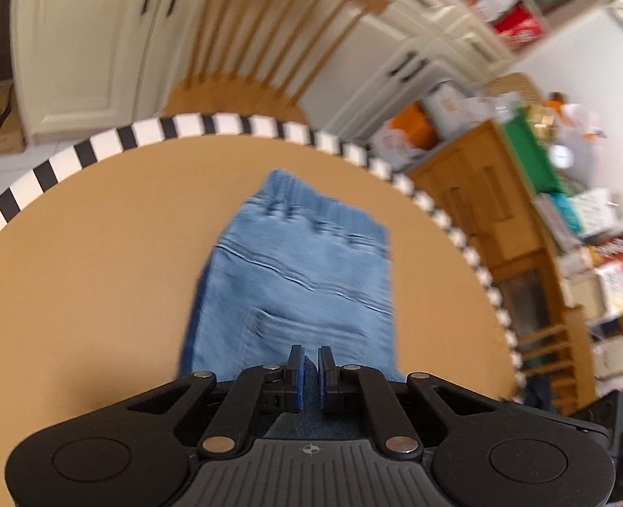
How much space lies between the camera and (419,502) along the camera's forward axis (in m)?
0.039

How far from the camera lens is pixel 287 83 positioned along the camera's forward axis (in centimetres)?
87.3

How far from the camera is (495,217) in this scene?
0.850m

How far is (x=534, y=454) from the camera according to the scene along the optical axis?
0.044 m

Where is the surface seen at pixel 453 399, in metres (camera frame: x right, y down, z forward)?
(0.042, 0.042, 0.078)

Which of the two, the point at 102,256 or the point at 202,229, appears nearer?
the point at 102,256

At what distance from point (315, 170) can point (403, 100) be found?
3.598ft

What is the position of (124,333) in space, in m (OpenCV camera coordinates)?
(-0.147, 0.060, 0.206)

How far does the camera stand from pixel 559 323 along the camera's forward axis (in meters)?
0.621

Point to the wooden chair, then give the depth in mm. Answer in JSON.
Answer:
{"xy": [266, 49], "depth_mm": 753}

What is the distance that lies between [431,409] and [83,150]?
1.104 feet

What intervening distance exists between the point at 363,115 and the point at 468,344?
1.141 meters

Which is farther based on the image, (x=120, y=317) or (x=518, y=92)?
(x=518, y=92)

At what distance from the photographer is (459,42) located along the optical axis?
35.77 inches

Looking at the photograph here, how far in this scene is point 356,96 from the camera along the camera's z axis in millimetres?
1150

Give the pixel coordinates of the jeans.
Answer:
(300, 279)

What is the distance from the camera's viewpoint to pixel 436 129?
3.380 feet

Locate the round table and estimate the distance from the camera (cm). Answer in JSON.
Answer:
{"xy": [78, 259], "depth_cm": 20.3}

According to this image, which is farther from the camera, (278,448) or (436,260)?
(436,260)

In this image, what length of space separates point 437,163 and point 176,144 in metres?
0.957
